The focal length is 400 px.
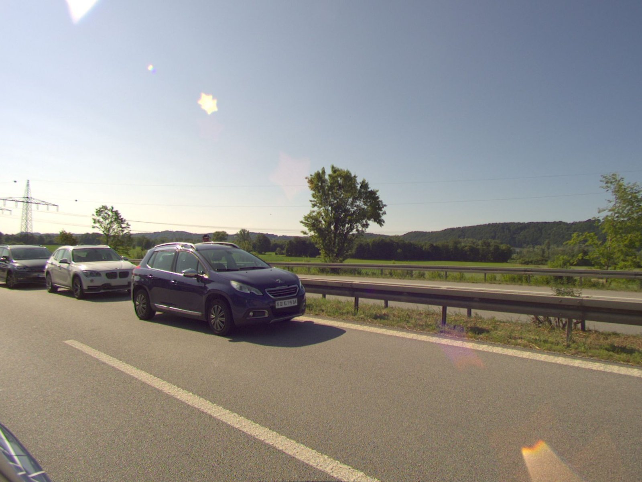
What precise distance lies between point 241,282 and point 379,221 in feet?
82.8

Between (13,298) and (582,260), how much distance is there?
2455 cm

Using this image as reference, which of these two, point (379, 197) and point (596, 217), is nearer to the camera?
point (596, 217)

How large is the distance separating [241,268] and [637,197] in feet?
68.1

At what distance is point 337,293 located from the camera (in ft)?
27.4

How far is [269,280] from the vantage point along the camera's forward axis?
22.1 feet

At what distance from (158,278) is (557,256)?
19.7m

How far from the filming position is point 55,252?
13765 mm

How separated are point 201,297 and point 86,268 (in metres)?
6.79

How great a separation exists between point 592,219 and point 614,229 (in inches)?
45.2

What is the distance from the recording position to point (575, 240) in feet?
68.3

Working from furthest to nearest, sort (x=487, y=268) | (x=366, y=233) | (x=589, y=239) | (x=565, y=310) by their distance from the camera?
(x=366, y=233) → (x=589, y=239) → (x=487, y=268) → (x=565, y=310)

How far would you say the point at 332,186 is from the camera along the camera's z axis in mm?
31089

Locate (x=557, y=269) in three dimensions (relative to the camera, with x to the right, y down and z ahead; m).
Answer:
(11.71, 1.36, 19.82)

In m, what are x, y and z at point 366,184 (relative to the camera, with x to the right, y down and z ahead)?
(3.65, -4.38, 31.84)

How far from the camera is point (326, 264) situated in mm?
26178

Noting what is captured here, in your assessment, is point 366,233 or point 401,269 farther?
point 366,233

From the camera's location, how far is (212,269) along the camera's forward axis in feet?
23.2

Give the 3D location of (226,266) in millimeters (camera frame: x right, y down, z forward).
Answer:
(-2018, 527, 8576)

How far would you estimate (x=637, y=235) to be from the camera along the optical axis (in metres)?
18.6

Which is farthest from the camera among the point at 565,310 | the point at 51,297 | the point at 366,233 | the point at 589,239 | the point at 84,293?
the point at 366,233

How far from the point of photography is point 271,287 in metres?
6.64
